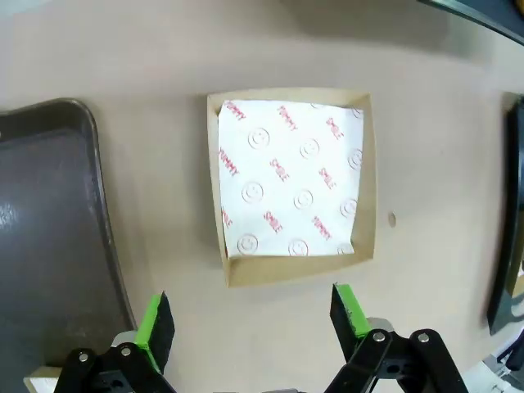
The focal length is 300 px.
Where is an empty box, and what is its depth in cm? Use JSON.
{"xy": [291, 184], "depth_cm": 24.8}
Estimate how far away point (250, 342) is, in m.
0.272
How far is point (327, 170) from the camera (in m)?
0.252
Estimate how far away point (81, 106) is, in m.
0.177
